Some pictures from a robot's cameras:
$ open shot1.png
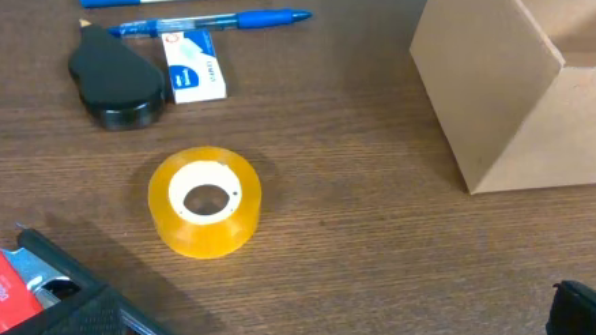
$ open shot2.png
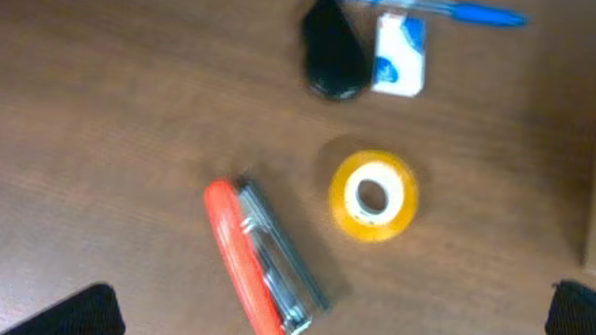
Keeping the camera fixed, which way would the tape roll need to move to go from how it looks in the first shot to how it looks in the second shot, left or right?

Right.

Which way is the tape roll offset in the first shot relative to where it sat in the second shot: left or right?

Left.

